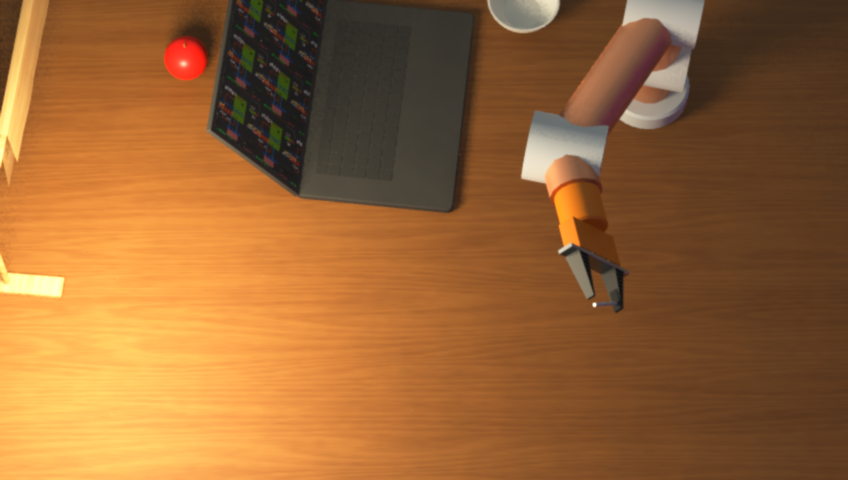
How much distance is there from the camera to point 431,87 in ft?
10.82

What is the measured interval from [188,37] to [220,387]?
544mm

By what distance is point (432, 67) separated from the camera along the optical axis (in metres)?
3.31

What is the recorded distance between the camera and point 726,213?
3.23m

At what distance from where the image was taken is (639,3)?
116.94 inches

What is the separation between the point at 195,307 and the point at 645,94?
0.73 metres

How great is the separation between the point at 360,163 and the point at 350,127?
62 mm

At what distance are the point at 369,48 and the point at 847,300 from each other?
0.80 meters

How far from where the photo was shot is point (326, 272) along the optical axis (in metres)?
3.17

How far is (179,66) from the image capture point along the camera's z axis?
3.27 metres

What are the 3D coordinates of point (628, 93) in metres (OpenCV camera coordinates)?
(0.275, -0.197, 2.967)

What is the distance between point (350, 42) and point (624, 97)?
538 millimetres

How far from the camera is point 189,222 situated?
3.21m

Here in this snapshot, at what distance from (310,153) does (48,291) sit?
43.1 centimetres

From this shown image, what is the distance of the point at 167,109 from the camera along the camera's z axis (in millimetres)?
3288

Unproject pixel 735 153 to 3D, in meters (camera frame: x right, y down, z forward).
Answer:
(0.461, -0.128, 3.269)

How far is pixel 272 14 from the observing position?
10.611ft

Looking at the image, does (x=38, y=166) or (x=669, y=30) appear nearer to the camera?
(x=669, y=30)

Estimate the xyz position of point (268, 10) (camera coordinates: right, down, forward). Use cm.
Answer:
(-22.7, -33.5, 322.8)

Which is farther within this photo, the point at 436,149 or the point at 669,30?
the point at 436,149
